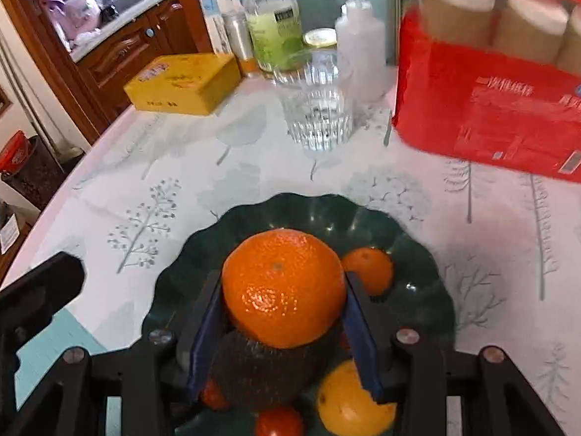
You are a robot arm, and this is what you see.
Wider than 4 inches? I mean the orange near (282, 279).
No.
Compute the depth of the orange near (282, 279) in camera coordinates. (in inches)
It's about 3.9 inches away.
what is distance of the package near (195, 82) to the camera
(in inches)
Depth: 15.5 inches.
